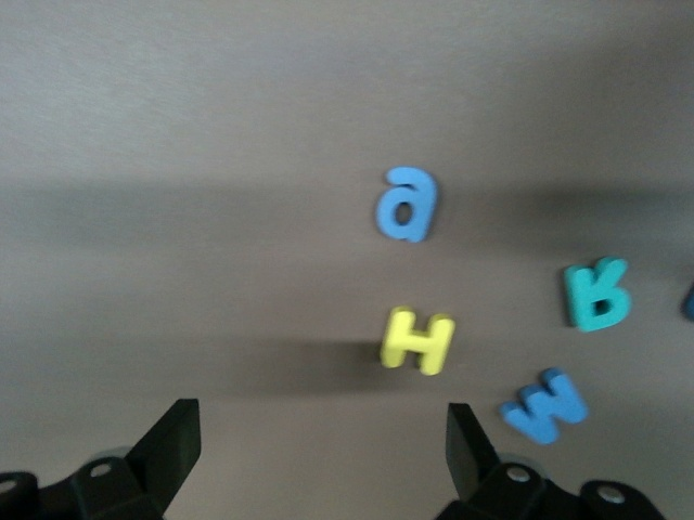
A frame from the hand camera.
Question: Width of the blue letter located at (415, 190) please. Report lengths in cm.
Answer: 2.4 cm.

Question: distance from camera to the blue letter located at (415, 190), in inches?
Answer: 7.6 in.

